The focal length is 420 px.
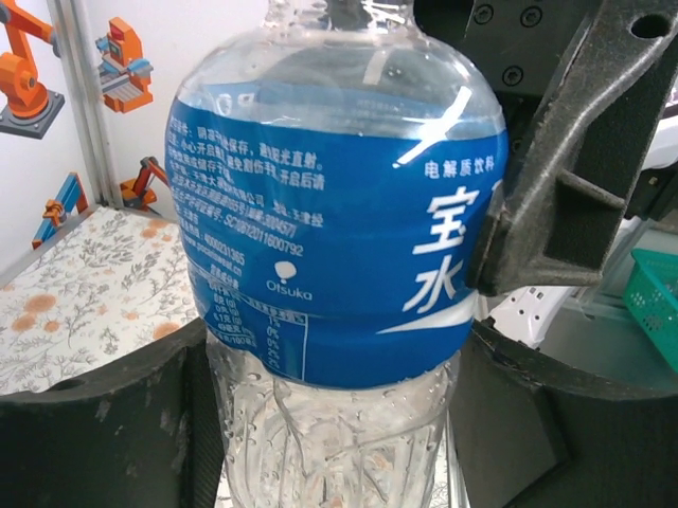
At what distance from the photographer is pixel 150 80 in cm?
74.0

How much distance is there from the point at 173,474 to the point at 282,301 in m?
0.054

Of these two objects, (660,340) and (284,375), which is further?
(660,340)

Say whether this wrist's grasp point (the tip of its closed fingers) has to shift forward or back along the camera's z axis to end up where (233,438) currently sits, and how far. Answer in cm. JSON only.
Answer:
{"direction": "back", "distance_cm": 4.7}

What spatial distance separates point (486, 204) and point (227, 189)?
1.63 inches

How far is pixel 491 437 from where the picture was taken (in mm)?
91

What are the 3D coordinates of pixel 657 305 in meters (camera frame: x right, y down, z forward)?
(0.580, 0.091, 0.739)

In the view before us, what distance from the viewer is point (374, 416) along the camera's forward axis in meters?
0.084

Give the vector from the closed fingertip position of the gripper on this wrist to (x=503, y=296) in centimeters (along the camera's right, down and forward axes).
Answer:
(20.8, 3.3, 36.4)

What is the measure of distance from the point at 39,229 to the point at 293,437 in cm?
85.7

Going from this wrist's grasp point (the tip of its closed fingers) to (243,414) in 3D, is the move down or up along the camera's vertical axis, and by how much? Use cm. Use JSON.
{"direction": "down", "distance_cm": 1.8}

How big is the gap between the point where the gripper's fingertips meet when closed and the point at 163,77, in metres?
0.739

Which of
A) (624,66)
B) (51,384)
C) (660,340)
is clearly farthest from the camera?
(660,340)

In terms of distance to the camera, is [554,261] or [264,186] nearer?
[264,186]

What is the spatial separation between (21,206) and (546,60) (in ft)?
2.732

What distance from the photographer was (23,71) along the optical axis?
646 mm

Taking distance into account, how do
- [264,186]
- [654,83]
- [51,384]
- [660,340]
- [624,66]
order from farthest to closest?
1. [660,340]
2. [51,384]
3. [654,83]
4. [624,66]
5. [264,186]

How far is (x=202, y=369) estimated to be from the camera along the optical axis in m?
0.107

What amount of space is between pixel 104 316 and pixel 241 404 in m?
0.633

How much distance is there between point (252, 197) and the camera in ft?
0.205

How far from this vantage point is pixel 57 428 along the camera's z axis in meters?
0.055

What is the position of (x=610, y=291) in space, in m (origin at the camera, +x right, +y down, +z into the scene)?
(0.576, 0.077, 0.859)

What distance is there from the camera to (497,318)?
1.693 feet

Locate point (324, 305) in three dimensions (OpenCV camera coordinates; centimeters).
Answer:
(-0.2, 0.8, 6.5)

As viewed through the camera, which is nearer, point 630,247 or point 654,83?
point 654,83

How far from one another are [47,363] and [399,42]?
0.659 meters

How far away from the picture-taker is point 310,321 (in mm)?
67
